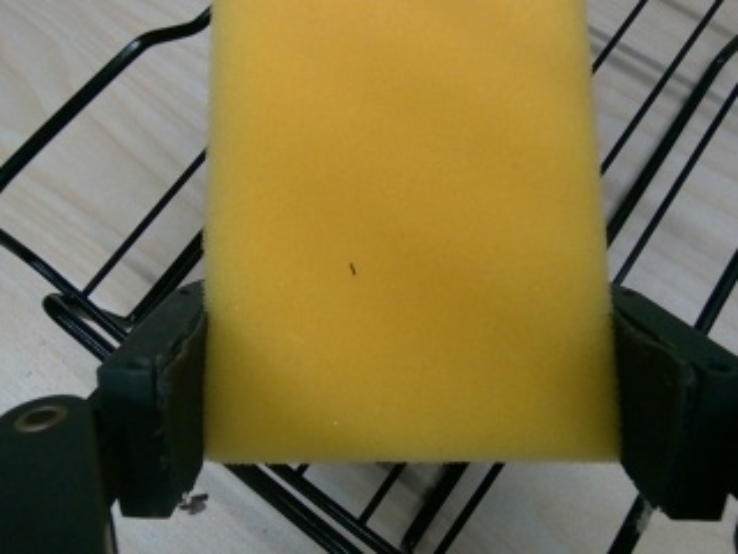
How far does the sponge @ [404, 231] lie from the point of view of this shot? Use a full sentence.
The depth of the sponge @ [404, 231] is 8.5 cm.

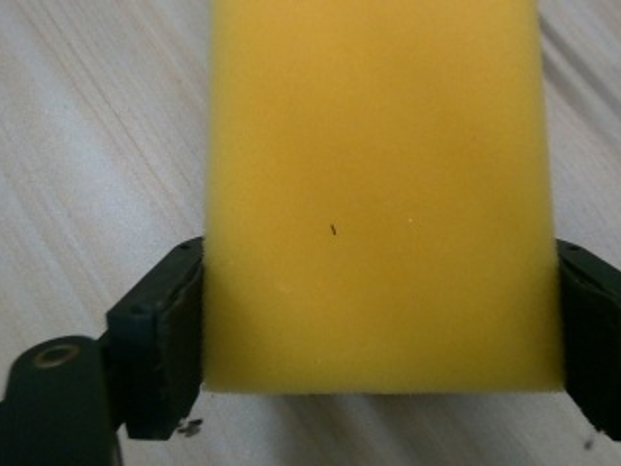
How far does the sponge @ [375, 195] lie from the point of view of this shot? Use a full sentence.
The depth of the sponge @ [375, 195] is 8.1 cm.

